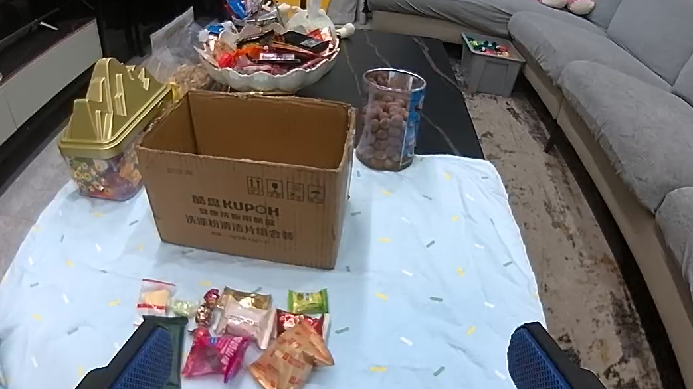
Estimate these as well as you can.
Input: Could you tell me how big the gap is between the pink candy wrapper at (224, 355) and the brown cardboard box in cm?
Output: 11.3cm.
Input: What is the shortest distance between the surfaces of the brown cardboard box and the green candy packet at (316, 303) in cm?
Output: 3.4cm.
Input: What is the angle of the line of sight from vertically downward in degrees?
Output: 51°.
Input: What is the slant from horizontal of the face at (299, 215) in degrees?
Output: 90°.
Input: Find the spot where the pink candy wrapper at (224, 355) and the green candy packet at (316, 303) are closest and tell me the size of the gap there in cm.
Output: 6.7cm.
